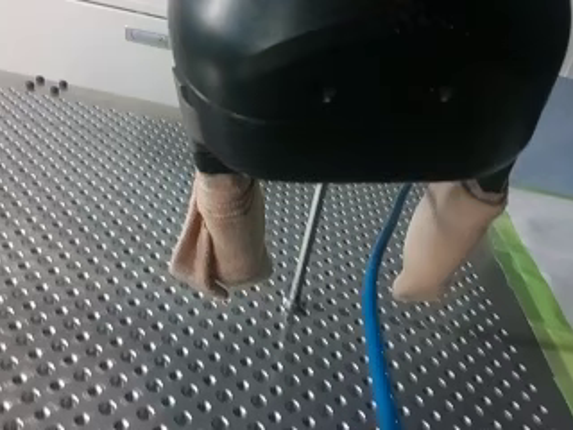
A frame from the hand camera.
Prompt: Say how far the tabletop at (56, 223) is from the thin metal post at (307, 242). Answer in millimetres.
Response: About 208 millimeters.

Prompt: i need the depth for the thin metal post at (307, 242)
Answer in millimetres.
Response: About 378 millimeters.

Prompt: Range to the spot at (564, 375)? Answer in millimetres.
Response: About 395 millimeters.

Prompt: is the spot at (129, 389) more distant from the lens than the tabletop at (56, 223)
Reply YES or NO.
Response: NO.

